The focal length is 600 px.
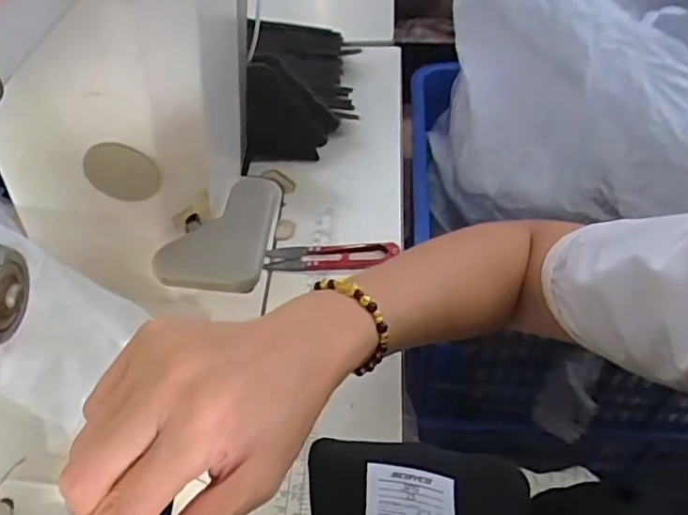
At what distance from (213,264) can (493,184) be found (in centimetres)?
32.6

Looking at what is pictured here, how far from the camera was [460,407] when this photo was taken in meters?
0.814

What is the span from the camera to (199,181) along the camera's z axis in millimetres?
404

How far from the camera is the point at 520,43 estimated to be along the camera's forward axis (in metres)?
0.565

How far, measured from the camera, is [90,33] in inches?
11.79

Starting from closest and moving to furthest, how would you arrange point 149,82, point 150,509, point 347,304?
point 150,509 → point 347,304 → point 149,82

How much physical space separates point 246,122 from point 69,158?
20.5 centimetres

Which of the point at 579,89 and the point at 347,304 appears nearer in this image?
the point at 347,304

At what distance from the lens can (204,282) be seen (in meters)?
0.384

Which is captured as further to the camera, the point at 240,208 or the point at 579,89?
the point at 579,89

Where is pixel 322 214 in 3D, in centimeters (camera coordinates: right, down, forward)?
(-2.0, -3.8, 53.6)

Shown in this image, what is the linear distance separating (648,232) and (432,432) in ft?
1.848

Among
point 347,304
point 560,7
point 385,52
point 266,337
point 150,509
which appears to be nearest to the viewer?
point 150,509

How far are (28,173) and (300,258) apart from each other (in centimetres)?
21.4

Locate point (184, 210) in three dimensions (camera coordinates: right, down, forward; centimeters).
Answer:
(-11.1, -3.3, 41.4)

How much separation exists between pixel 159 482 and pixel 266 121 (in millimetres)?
403

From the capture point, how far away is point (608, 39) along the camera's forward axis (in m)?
0.493

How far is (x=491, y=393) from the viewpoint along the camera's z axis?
802mm

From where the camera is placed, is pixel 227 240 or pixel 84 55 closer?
pixel 84 55

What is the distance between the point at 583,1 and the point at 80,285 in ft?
1.494

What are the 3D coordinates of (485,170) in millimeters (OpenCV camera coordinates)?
(141, -87, 605)

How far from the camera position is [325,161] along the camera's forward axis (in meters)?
0.576

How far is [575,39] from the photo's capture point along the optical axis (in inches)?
19.72
